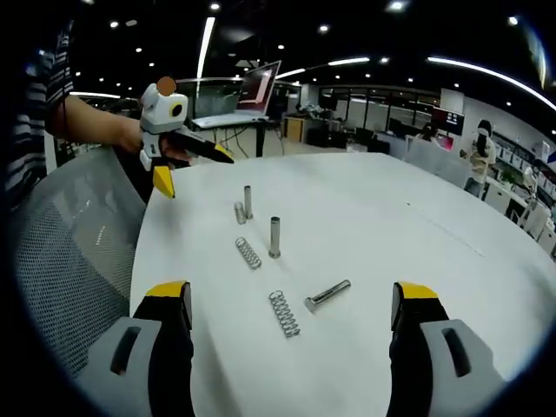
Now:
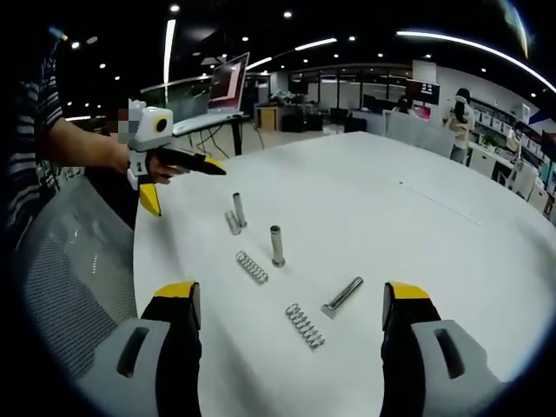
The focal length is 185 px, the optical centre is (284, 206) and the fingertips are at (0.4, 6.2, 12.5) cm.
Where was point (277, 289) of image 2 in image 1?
[268, 277]
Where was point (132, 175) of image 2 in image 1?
[146, 156]
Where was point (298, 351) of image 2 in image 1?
[273, 337]
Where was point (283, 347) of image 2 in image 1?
[259, 329]
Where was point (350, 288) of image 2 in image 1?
[336, 288]
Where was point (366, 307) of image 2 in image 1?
[348, 309]
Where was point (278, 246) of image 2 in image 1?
[275, 236]
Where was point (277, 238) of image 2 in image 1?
[276, 228]
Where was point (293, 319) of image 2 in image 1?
[274, 305]
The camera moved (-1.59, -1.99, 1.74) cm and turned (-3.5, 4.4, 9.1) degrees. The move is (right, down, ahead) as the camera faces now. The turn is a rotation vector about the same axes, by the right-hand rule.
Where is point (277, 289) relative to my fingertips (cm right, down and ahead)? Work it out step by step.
In image 1: (268, 277)
Lens distortion: too large to triangulate
Estimated depth: about 19.6 cm
Right of the camera: about -0.8 cm
Down from the camera: about 9.5 cm
From the fingertips = (right, down, depth) - fingertips = (-0.8, 9.5, 19.6) - (0.4, 6.2, 12.5) = (-1.2, 3.3, 7.1) cm
Between the fingers? no
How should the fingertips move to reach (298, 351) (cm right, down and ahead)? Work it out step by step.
In image 1: (273, 337)
Lens distortion: too large to triangulate
Estimated depth: about 13.2 cm
Right of the camera: about 1.3 cm
Down from the camera: about 13.5 cm
From the fingertips = (right, down, depth) - fingertips = (1.3, 13.5, 13.2) - (0.4, 6.2, 12.5) = (0.9, 7.3, 0.7) cm
Between the fingers? no
